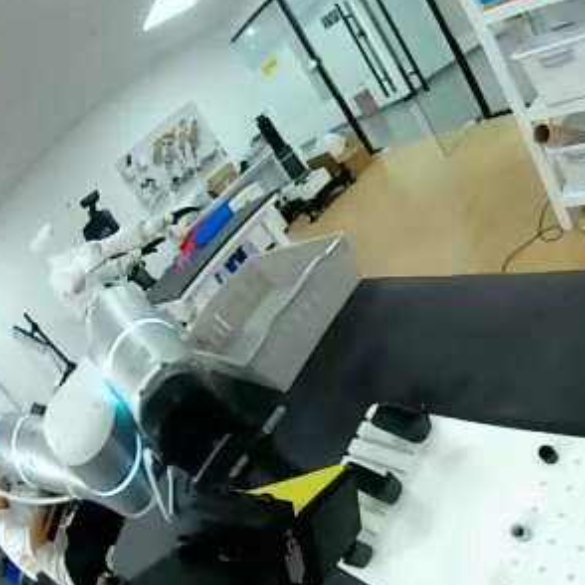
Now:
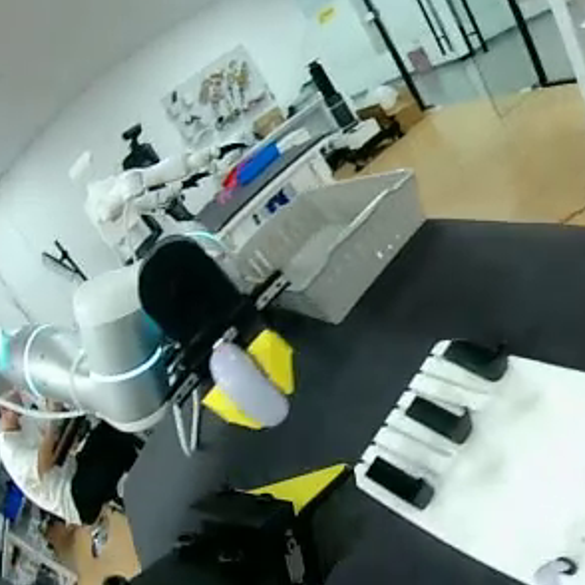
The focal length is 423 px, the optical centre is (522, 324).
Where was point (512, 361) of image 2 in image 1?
[435, 421]
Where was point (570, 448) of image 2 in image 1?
[490, 501]
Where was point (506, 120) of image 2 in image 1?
[452, 157]
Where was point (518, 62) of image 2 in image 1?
[460, 97]
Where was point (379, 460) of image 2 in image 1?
hidden
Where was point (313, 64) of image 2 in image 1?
[261, 117]
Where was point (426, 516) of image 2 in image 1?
[367, 573]
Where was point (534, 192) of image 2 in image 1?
[484, 227]
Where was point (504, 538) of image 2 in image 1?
out of view
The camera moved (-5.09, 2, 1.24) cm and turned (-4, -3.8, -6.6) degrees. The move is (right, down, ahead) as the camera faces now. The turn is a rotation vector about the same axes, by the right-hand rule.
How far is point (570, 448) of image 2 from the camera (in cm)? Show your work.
Same point in image 1: (490, 501)
Lens distortion: too large to triangulate
Depth by eye ≈ 28.0 cm
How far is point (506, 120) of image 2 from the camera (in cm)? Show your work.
Same point in image 1: (452, 157)
Lens distortion: too large to triangulate
Depth by eye ≈ 296.7 cm
